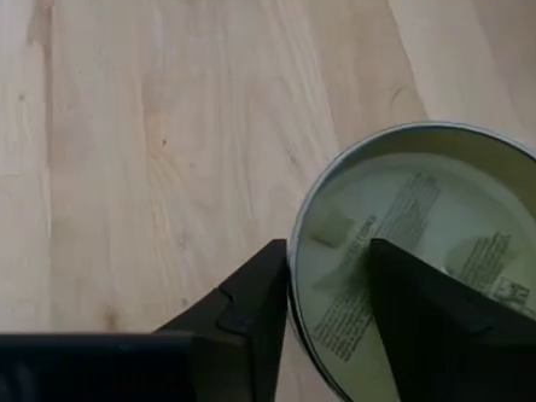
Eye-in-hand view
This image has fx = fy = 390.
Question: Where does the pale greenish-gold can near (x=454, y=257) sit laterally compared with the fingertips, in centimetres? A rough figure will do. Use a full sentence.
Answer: I need to move sideways to line up with the pale greenish-gold can near (x=454, y=257), and the move is 3 centimetres right.

